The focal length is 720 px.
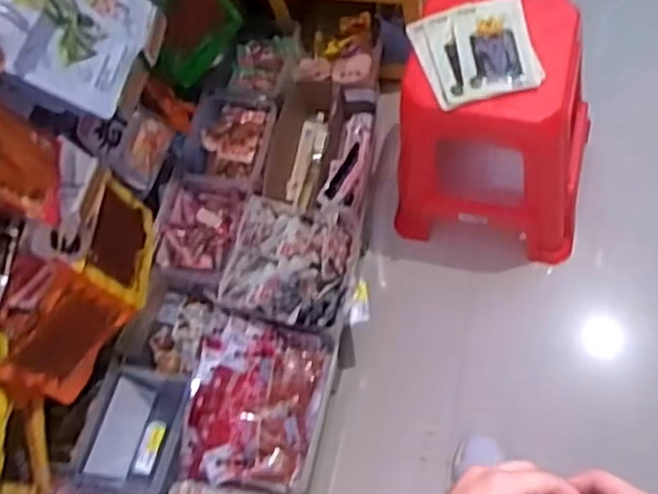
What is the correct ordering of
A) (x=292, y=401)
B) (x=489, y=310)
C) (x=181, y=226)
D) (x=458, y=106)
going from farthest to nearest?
(x=489, y=310) → (x=181, y=226) → (x=292, y=401) → (x=458, y=106)

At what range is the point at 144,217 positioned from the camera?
132.2 cm

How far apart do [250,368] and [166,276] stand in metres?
0.288

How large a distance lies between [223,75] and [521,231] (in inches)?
29.04

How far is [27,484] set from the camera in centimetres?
117.0

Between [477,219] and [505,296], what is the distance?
311 millimetres

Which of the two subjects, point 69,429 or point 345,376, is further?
point 345,376

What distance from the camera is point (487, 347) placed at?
170.0 centimetres

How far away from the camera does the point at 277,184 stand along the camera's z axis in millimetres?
1561

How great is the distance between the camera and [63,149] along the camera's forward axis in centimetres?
112.0

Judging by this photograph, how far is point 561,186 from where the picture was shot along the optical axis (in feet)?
4.433

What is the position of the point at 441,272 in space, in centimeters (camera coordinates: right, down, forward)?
(26.5, 5.4, 161.6)

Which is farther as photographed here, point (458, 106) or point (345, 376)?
point (345, 376)

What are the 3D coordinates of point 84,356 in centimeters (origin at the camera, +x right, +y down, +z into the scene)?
(-36.6, 16.2, 123.5)

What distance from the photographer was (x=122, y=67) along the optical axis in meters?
1.102

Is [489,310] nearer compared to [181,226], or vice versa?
[181,226]

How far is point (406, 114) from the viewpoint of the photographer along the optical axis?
4.103ft

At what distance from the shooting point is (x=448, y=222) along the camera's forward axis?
157.5 cm

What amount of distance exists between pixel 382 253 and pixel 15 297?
81.2 centimetres

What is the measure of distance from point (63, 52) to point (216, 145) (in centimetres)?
54.1

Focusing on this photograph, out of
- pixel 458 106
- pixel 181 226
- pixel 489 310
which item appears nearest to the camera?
pixel 458 106

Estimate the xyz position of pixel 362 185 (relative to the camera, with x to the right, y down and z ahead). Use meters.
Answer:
(0.082, -0.136, 1.535)

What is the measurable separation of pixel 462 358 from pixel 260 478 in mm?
533
